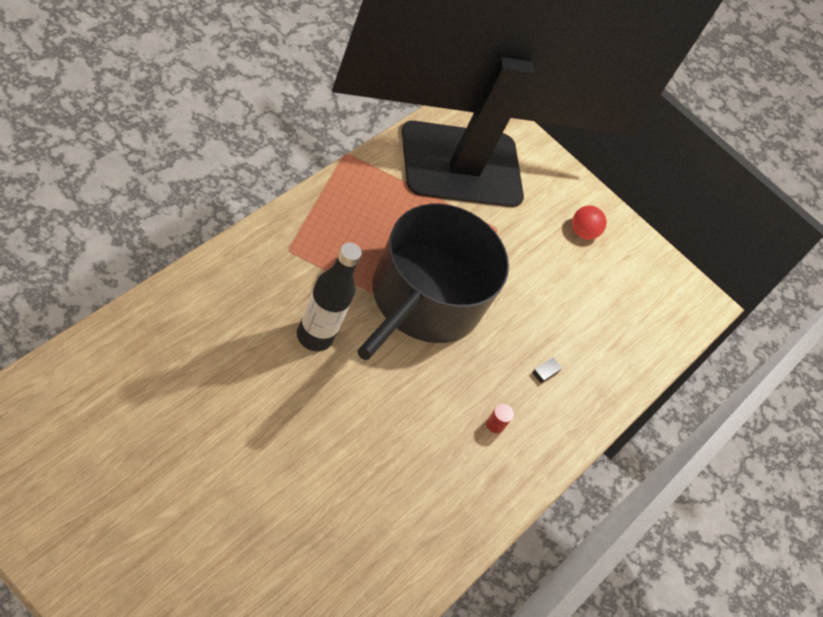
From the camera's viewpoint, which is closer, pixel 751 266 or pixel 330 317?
pixel 330 317

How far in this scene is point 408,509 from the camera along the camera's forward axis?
1.801 metres

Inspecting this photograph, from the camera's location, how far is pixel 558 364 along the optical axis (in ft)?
6.595

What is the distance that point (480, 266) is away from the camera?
204.8 centimetres

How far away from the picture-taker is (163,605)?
161.9 centimetres

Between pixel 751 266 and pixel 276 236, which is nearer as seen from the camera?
pixel 276 236

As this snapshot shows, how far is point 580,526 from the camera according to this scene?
9.282 ft

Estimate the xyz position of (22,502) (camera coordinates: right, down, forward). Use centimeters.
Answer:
(-52.3, 26.1, 163.9)

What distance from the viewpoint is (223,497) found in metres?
1.727

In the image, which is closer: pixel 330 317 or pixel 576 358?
pixel 330 317

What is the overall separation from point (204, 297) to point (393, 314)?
305 mm

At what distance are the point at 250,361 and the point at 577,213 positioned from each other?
2.205 ft

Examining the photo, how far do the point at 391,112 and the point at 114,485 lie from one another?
1.894m

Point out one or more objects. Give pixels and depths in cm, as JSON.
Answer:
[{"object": "bottle", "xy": [329, 301], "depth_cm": 179.1}, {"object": "cylinder", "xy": [500, 418], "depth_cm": 188.5}]

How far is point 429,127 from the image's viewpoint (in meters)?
2.222

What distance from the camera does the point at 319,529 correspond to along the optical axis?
1.742 m

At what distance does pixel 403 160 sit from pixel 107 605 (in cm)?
95.3

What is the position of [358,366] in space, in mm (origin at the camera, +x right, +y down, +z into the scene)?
(-82, 91, 1911)
